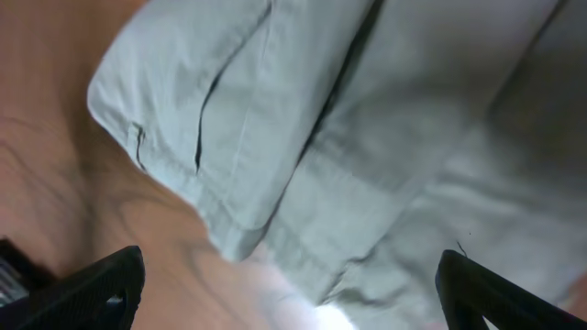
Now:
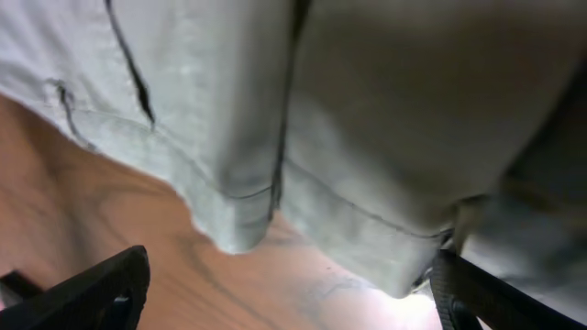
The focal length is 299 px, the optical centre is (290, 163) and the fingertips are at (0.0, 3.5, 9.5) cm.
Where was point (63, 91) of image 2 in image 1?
[141, 132]
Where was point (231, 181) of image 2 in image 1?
[245, 221]
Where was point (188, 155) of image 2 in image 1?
[218, 196]
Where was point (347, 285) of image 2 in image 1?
[293, 296]
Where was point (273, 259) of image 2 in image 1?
[249, 270]
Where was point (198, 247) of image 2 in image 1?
[195, 253]
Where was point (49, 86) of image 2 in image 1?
[133, 127]
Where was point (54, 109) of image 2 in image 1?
[130, 141]
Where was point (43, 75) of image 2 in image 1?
[131, 119]
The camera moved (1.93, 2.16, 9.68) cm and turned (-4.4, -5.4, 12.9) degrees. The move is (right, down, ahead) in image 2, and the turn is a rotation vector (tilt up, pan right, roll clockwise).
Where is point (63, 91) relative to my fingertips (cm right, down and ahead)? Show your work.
In image 1: (141, 132)
Lens distortion: small
Without the rotation = (141, 132) rotated by (4.4, 5.4, -12.9) degrees = (168, 140)
Parallax in x = 168 - 63 = 105 px
Pixels from centre = 168 - 290 = -122 px
Depth = (focal length × move right - pixels from centre × move ahead) / parallax = (299 × 1.93 - (-122) × 9.68) / 105 = (577.07 - (-1180.96)) / 105 = 1758.03 / 105 = 16.7 cm
Right of the camera ≈ -12.8 cm
Down from the camera ≈ -4.1 cm
Offset = (right, down, depth) - fingertips = (-12.8, -4.1, 16.7) - (0.0, 3.5, 9.5) = (-12.8, -7.6, 7.2) cm
Is that point where the fingertips would close? no
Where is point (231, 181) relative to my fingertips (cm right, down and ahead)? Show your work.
In image 1: (245, 221)
Lens distortion: small
Without the rotation = (245, 221) rotated by (4.4, 5.4, -12.9) degrees = (285, 203)
Parallax in x = 285 - 231 = 54 px
Pixels from centre = 285 - 290 = -5 px
Depth = (focal length × move right - pixels from centre × move ahead) / parallax = (299 × 1.93 - (-5) × 9.68) / 54 = (577.07 - (-48.4)) / 54 = 625.47 / 54 = 11.6 cm
Right of the camera = (x - centre x) × depth / focal length = (231 - 290) × 11.6 / 299 = -2.3 cm
Down from the camera = (y - centre y) × depth / focal length = (181 - 163) × 11.6 / 299 = 0.7 cm
Offset = (right, down, depth) - fingertips = (-2.3, 0.7, 11.6) - (0.0, 3.5, 9.5) = (-2.3, -2.8, 2.1) cm
Is that point where the fingertips would close? no
